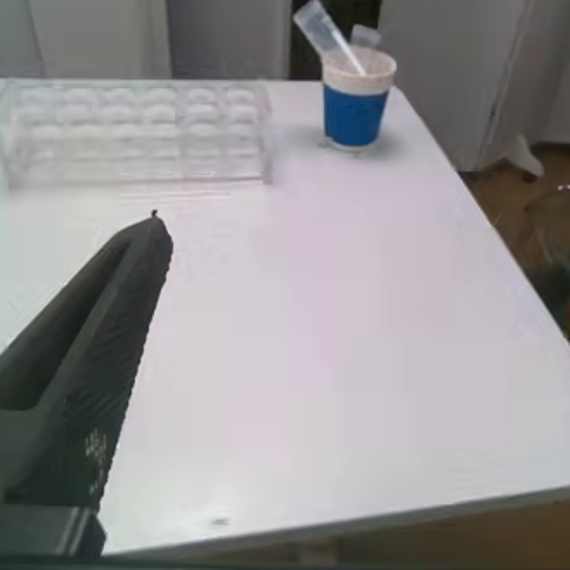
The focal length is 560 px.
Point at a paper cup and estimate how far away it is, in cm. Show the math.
Position in the image: (354, 94)
Opposite edges: (359, 49), (359, 149)
Size in the image = 149 - 49 = 100 px
Real size: about 10.3 cm
Depth = focal length * real size / size in the image = 560 * 10.3 / 100 = 57.7 cm
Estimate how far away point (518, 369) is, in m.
0.402
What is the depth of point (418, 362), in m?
0.396
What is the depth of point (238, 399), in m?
0.359
